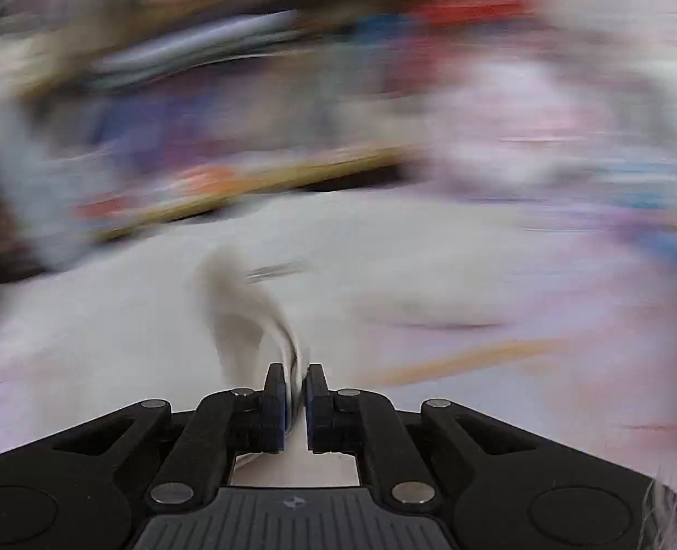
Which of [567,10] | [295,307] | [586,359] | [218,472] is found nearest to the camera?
[218,472]

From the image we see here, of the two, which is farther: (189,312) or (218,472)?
(189,312)

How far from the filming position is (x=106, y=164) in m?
0.575

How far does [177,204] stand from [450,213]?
40.2 cm

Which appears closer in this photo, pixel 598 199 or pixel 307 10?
pixel 598 199

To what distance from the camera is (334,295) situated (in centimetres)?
38.7

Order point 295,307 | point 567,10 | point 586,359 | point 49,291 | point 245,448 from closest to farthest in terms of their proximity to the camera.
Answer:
point 245,448 < point 586,359 < point 295,307 < point 567,10 < point 49,291

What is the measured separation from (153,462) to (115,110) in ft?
2.150

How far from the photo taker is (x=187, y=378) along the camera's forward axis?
1.126ft

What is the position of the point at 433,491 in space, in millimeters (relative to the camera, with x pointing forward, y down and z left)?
(57, 34, -16)

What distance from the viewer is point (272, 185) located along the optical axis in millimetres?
576

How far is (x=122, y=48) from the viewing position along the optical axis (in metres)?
0.457

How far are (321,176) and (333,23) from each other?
0.231m

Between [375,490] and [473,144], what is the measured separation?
462mm

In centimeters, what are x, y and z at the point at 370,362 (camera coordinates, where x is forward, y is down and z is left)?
(31.7, 6.8, -2.6)

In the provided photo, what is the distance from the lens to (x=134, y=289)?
48.4 centimetres

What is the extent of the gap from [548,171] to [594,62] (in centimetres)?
23.5

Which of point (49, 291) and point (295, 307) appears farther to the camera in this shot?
point (49, 291)

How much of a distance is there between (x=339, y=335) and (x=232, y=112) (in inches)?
16.30

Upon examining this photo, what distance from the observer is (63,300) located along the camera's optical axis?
51.9cm

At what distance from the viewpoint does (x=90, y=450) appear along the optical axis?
0.065 meters

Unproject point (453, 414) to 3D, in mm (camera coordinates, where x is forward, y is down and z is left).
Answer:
(84, 30, -26)

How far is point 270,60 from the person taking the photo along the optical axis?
539 millimetres
